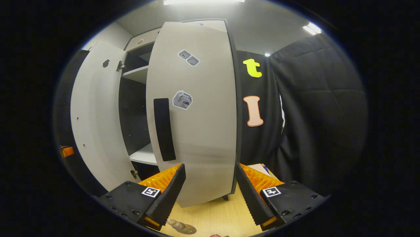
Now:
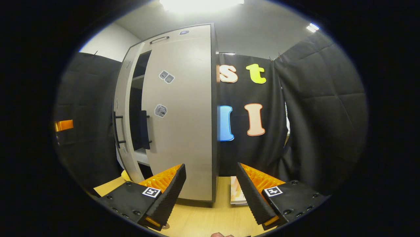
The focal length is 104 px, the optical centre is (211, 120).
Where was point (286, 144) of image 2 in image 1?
[282, 134]
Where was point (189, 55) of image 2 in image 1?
[210, 46]
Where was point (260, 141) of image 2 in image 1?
[259, 131]
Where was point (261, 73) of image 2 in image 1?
[257, 67]
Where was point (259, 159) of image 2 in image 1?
[259, 148]
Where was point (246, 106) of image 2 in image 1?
[245, 98]
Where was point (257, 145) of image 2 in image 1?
[256, 135]
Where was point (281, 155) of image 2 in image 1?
[279, 144]
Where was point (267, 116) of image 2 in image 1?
[264, 107]
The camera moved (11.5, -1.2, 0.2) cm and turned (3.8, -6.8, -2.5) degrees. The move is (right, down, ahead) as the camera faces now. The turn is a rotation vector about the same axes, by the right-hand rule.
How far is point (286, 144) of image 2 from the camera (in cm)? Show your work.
Same point in image 1: (282, 134)
Lens distortion: too large to triangulate
Depth by eye ≈ 79.8 cm
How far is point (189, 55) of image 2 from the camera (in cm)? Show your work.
Same point in image 1: (210, 46)
Lens distortion: too large to triangulate
Depth by eye ≈ 28.1 cm
